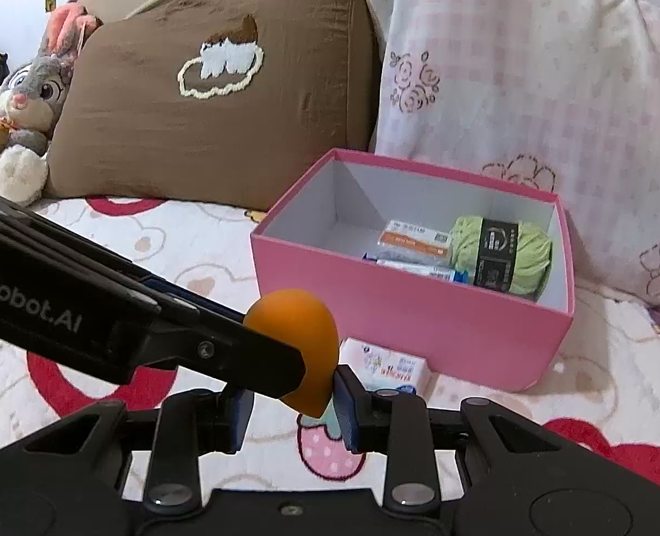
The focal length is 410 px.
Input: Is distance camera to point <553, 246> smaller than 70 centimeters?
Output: yes
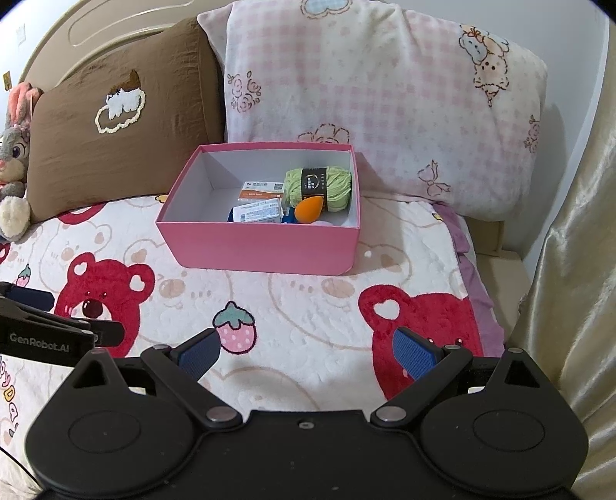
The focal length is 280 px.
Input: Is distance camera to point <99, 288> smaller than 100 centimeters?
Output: yes
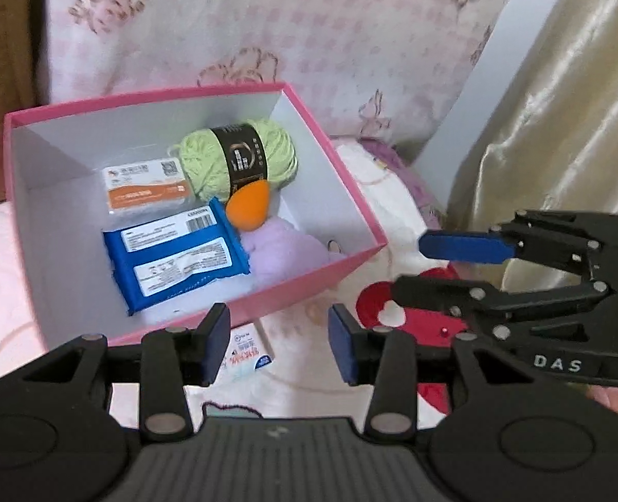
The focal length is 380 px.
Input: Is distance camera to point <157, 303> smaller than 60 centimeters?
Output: yes
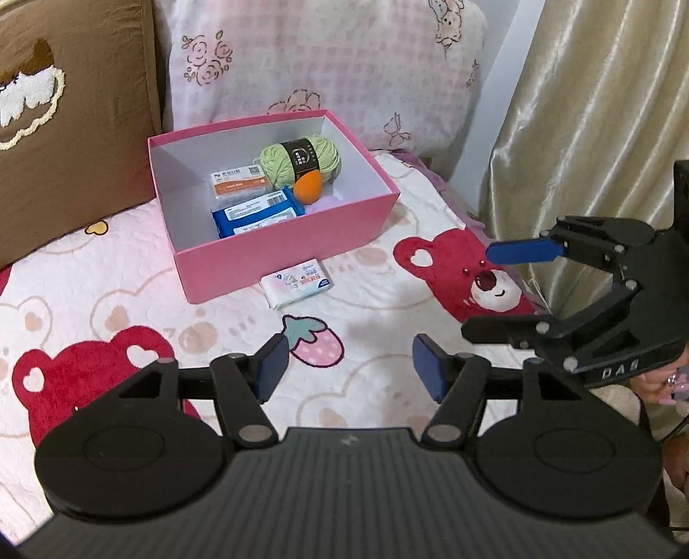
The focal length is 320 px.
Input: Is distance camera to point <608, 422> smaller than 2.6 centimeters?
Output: no
